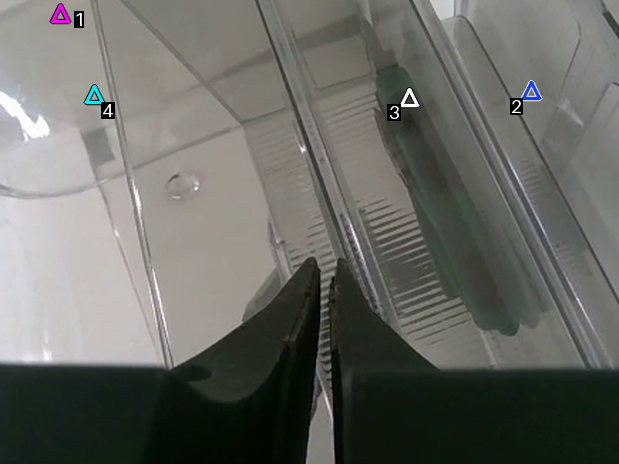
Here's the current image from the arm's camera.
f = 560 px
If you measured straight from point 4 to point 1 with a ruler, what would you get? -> approx 2.8 inches
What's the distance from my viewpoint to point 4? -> Roughly 11.9 inches from the viewpoint.
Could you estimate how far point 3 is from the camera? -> That's 9.8 inches.
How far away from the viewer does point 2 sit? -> Somewhere near 10.5 inches.
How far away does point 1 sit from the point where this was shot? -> It's 9.2 inches away.
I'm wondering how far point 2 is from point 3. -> Around 2.6 inches, point to point.
